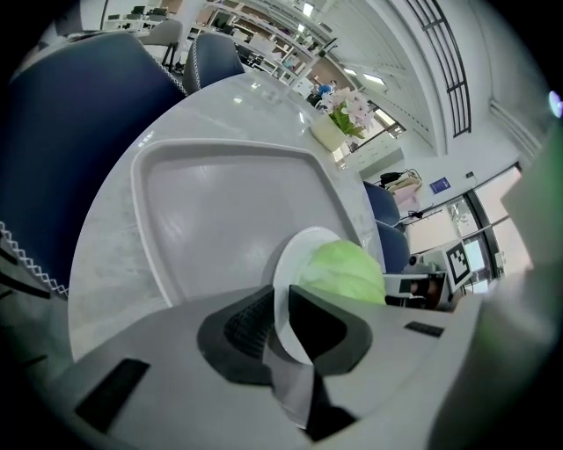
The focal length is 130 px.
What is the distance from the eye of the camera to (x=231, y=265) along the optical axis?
108 millimetres

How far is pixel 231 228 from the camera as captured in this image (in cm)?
12.0

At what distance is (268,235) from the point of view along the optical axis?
0.467 feet

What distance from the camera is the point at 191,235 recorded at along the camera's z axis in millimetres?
96

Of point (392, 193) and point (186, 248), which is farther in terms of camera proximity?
point (392, 193)

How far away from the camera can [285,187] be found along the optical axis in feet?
0.618

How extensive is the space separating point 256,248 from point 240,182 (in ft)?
0.252

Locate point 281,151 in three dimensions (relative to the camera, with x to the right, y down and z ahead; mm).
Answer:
(2, -116, 199)

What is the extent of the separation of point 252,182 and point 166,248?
11.3 centimetres

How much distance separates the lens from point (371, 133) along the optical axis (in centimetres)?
355.2

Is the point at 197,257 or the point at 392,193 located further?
the point at 392,193

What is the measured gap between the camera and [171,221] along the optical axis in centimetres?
8.9

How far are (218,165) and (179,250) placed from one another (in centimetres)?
9.8

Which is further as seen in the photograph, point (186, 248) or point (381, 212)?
point (381, 212)

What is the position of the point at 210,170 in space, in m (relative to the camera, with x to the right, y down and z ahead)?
(-0.074, -0.057, 0.127)

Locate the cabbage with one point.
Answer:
(343, 272)

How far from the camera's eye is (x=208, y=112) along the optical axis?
171 mm

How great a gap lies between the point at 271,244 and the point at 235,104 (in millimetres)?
304
